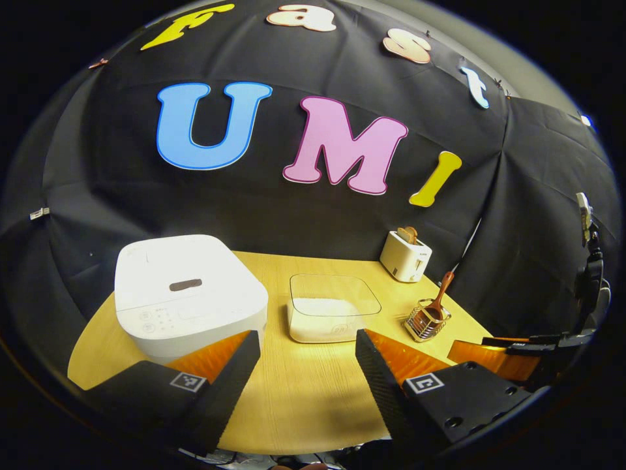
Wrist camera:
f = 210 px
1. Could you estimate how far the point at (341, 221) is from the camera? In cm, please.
Depth: 73.9 centimetres.
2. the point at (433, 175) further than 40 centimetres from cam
yes
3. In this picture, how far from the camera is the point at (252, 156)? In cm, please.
Around 53.2 centimetres.
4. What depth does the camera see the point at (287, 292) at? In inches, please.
Maybe 23.1 inches.
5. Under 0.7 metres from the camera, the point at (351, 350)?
yes
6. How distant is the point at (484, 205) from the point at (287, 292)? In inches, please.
Around 34.5 inches, point to point.
